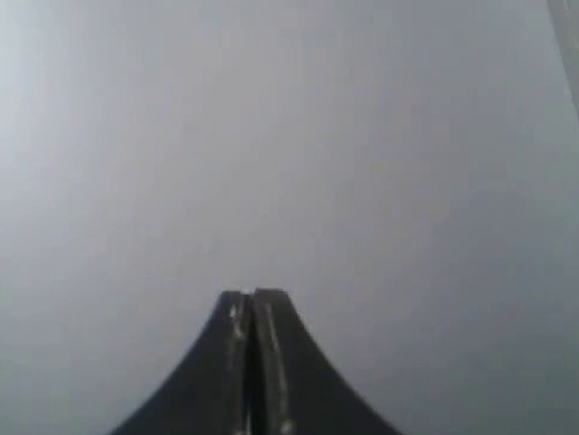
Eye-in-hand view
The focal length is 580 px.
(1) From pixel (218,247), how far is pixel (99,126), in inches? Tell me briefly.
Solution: Roughly 5.5 inches.
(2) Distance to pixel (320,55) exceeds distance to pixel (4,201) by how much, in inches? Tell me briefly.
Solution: Pixel (320,55) is farther by 3.4 inches.
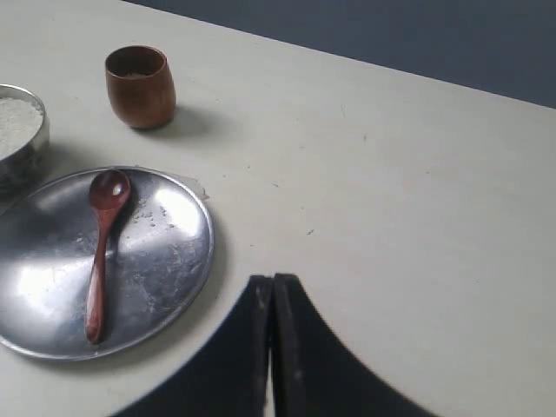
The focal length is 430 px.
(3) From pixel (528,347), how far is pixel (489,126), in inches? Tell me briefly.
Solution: Roughly 12.0 inches.
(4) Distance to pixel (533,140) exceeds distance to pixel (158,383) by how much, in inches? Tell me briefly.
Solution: Pixel (533,140) is farther by 9.1 inches.
